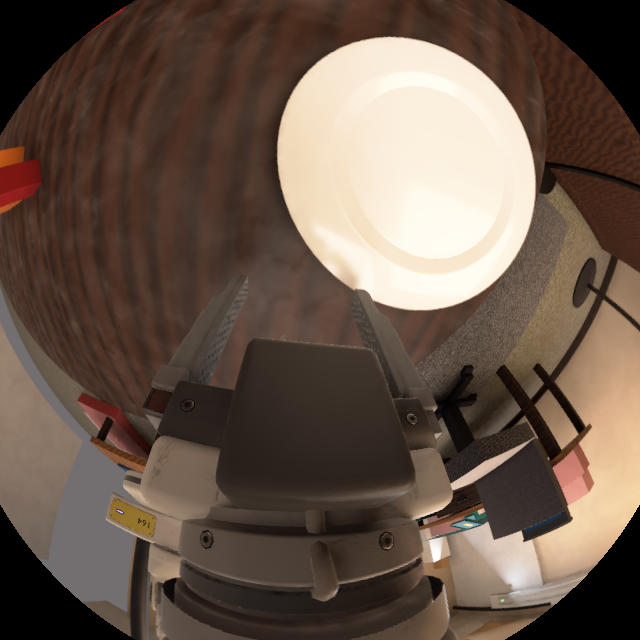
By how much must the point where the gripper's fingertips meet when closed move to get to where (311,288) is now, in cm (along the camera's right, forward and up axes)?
(0.7, 2.9, 0.6)

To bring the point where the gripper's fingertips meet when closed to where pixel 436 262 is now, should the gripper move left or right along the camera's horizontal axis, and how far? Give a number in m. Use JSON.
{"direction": "right", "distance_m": 0.120}

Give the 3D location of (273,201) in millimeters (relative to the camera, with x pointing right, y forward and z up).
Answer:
(-36, 152, 91)

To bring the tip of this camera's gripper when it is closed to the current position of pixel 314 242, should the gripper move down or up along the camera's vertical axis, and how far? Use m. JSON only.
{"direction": "up", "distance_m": 0.037}

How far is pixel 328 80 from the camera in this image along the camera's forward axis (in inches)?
3.57

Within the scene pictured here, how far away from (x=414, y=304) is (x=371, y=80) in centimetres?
19.8

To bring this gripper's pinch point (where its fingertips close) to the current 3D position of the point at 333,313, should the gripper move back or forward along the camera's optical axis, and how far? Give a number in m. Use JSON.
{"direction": "forward", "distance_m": 0.044}

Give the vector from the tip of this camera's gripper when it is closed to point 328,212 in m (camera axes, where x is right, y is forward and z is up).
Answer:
(0.021, -0.017, 0.057)

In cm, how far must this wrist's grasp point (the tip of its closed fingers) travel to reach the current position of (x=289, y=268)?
3.0

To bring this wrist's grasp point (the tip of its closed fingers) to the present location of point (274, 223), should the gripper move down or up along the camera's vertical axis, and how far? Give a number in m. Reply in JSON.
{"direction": "up", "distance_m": 0.054}

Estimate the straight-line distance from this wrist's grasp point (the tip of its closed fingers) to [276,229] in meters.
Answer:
0.054

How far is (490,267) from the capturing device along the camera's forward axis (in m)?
0.178

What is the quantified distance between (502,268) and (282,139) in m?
0.240

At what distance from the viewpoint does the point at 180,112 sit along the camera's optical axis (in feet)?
0.318

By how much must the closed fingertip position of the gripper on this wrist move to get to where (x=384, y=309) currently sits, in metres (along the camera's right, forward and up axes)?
(0.078, 0.045, -0.011)

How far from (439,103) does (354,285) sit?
0.183 meters

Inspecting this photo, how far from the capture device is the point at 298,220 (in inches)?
5.96

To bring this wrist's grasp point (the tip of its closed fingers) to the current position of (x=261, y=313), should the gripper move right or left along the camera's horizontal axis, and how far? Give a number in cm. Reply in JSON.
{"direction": "left", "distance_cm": 4.1}

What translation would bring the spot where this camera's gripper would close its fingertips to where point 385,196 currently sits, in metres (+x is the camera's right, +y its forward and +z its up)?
(0.065, -0.017, 0.074)

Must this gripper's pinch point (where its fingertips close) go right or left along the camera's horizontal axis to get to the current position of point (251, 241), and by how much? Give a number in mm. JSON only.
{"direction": "left", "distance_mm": 42}
